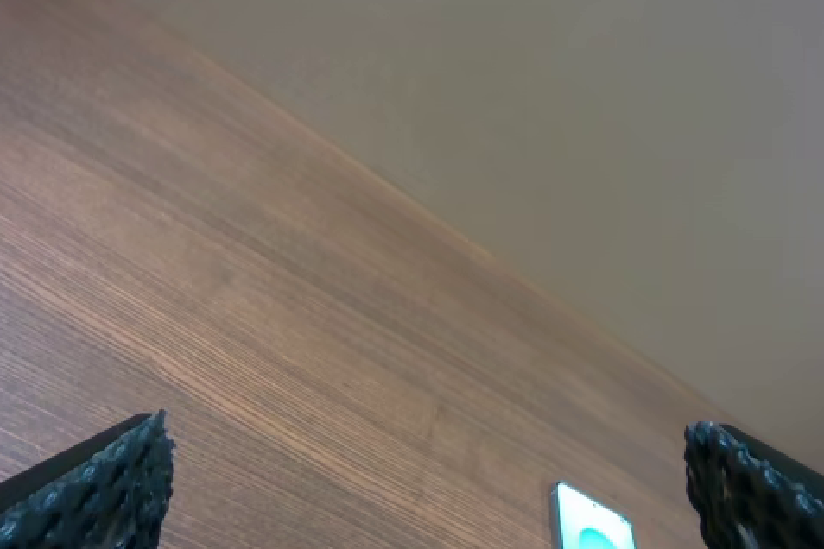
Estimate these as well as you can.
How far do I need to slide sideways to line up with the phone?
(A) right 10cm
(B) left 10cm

A

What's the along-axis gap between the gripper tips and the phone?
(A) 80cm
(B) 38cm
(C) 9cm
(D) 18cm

D

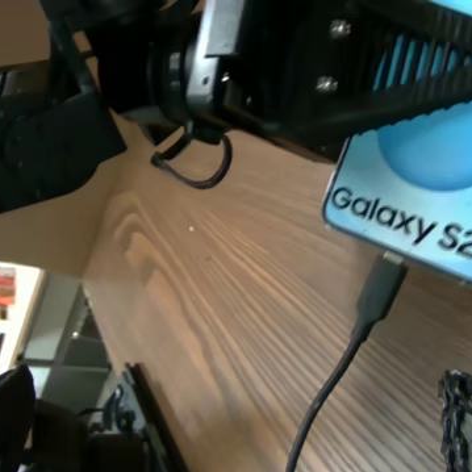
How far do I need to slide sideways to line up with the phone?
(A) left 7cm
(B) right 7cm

B

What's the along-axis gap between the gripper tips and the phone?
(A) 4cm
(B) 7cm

B

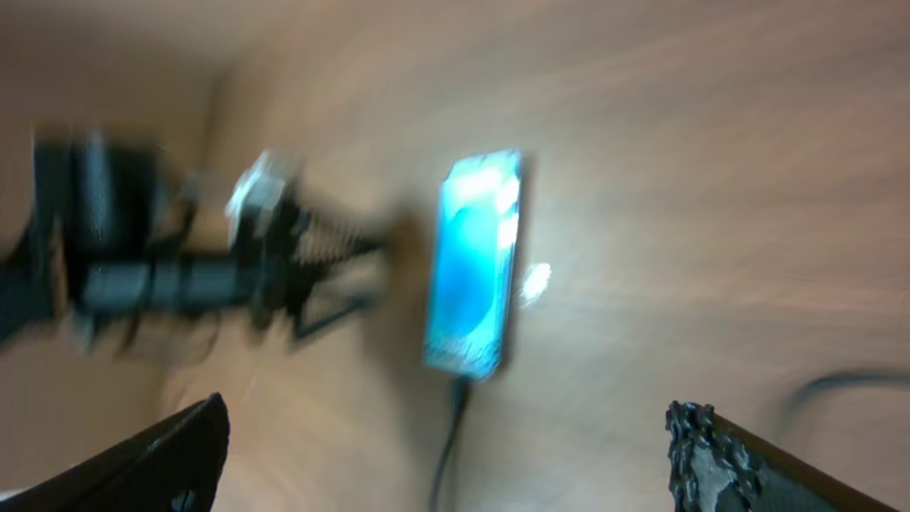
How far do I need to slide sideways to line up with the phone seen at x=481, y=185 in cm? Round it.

right 2cm

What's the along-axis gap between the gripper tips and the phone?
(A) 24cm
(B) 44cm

A

